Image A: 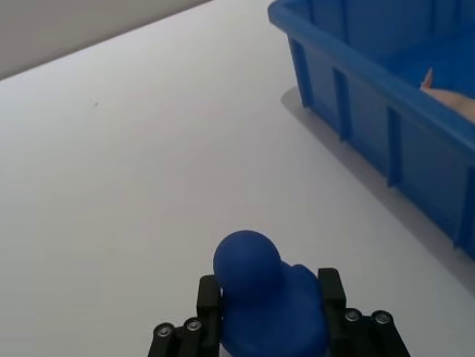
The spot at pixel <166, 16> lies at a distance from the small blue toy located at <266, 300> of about 0.394 meters.
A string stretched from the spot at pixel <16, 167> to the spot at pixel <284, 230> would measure 0.203 meters.
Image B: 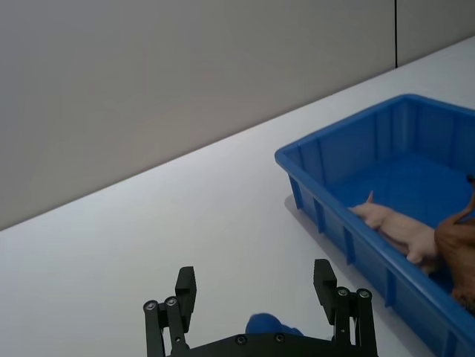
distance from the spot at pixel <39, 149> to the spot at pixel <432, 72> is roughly 0.684 meters
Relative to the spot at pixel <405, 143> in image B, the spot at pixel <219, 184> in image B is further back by 0.068 meters.
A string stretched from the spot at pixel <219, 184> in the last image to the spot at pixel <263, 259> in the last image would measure 0.152 meters.
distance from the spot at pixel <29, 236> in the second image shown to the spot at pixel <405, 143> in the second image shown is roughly 0.532 meters
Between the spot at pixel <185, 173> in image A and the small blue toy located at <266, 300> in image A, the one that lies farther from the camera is the spot at pixel <185, 173> in image A.
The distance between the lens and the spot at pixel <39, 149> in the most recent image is 0.457 meters.
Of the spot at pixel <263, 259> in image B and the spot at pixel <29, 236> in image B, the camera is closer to the spot at pixel <263, 259> in image B.
